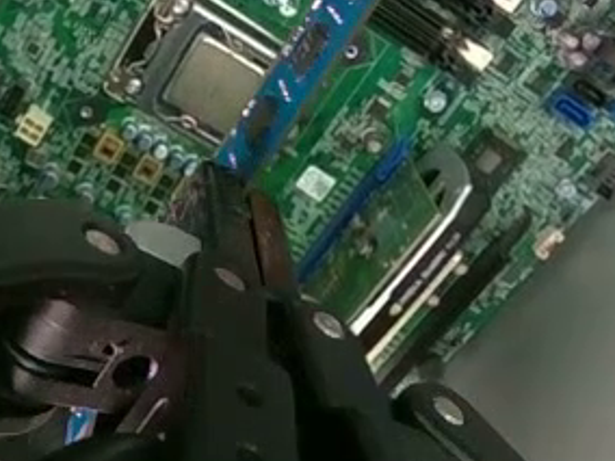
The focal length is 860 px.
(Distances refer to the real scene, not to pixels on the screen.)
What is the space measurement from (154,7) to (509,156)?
0.15 m

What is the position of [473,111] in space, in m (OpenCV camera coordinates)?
(0.063, -0.046, 0.353)

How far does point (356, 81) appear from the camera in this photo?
34.5cm

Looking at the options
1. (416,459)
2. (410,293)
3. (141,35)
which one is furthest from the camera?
(141,35)

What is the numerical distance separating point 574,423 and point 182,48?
197mm

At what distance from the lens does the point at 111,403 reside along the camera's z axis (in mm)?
114

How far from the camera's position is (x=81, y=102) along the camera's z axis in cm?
34.0

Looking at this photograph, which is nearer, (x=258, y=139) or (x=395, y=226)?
(x=258, y=139)

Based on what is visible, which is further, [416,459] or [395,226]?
[395,226]

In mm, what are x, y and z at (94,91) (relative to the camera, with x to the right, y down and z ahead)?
(-85, -56, 338)

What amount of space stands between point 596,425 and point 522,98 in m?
0.13

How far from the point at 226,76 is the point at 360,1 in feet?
0.53

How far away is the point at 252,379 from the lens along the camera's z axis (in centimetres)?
9.9

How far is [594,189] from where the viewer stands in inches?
14.31

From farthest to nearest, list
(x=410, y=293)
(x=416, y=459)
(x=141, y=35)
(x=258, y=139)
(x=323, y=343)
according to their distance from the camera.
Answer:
(x=141, y=35)
(x=410, y=293)
(x=258, y=139)
(x=323, y=343)
(x=416, y=459)

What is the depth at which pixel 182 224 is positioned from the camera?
157 mm

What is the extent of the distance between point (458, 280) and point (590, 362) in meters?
0.07

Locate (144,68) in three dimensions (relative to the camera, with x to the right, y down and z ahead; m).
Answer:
(-0.064, -0.063, 0.332)

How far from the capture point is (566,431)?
31.8 centimetres

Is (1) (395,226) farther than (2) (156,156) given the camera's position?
No

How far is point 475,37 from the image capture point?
0.33 meters

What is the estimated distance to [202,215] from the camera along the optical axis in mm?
153

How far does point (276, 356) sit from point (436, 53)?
0.765ft
